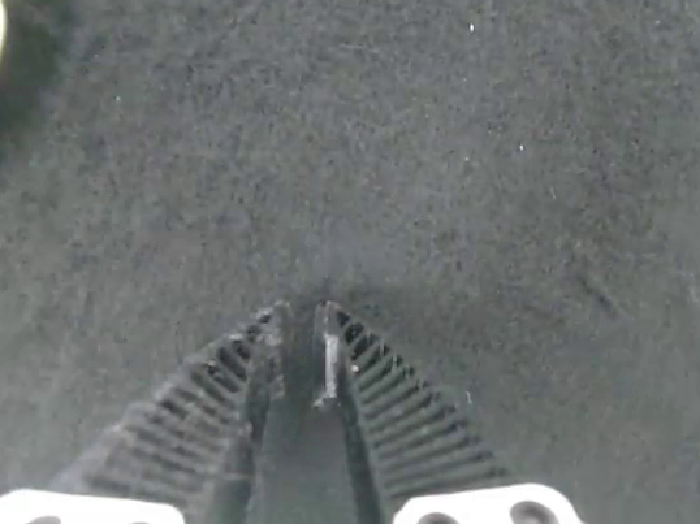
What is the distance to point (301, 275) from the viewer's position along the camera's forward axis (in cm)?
14.8

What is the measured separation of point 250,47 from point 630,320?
0.122m

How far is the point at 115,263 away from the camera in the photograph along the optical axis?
5.57 inches

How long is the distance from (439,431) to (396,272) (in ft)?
0.201

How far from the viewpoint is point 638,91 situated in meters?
0.162

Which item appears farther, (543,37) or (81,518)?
(543,37)

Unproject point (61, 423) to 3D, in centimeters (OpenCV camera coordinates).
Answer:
(-6.8, 3.8, 13.9)

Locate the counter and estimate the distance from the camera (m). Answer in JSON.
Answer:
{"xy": [511, 134], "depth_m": 0.157}

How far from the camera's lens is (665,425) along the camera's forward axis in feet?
0.531

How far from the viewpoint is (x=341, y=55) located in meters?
0.150

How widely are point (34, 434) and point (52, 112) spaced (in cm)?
7.6

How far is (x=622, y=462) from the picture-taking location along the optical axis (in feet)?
0.525

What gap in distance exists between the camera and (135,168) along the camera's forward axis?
0.466 feet

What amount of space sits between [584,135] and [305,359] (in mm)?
95

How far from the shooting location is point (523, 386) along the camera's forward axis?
15.6 centimetres

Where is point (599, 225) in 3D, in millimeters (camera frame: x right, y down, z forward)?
(66, -10, 160)

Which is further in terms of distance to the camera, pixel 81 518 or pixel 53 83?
pixel 53 83
